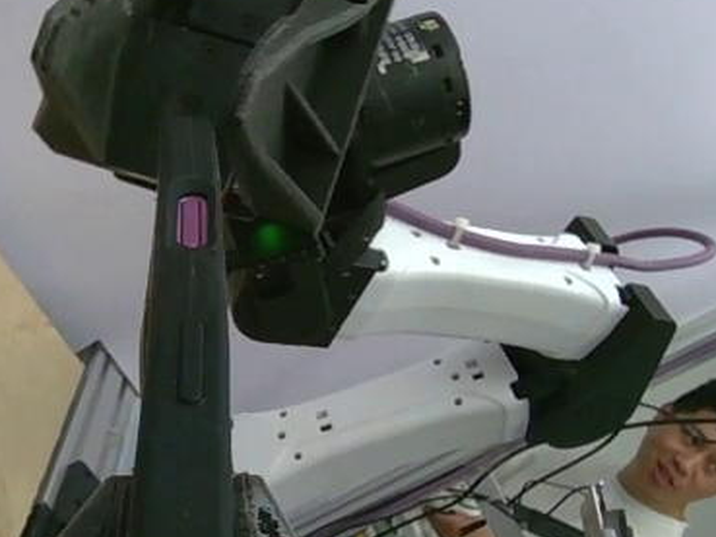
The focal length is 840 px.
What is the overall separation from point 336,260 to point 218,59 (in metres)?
0.145

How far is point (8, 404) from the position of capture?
608mm

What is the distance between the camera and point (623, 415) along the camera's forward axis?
551 mm

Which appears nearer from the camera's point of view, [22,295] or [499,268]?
[499,268]

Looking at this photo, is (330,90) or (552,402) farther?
(552,402)

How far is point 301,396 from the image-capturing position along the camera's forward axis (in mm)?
859

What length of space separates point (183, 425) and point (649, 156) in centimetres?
77.7

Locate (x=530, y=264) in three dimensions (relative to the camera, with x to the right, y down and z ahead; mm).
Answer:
(94, -1, 488)

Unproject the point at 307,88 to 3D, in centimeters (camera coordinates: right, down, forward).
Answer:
(-1.5, -5.1, 24.6)

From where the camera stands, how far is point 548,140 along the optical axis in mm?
798

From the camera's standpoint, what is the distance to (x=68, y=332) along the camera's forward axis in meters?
0.801

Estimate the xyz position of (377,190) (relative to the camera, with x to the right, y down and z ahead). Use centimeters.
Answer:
(0.7, -3.4, 38.2)

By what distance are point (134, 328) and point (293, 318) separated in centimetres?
47.1

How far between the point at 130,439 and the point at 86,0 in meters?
0.636

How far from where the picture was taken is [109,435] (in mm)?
732

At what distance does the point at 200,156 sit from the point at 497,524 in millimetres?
839

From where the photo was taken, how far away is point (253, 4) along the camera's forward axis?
26.6cm

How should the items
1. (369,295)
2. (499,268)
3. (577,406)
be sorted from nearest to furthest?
(369,295) < (499,268) < (577,406)

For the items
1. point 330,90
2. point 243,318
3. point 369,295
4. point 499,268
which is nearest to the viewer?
point 330,90

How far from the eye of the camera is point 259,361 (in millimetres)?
839

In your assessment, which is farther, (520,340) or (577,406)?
(577,406)

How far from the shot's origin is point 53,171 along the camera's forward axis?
744 millimetres

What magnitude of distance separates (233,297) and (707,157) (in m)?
0.591
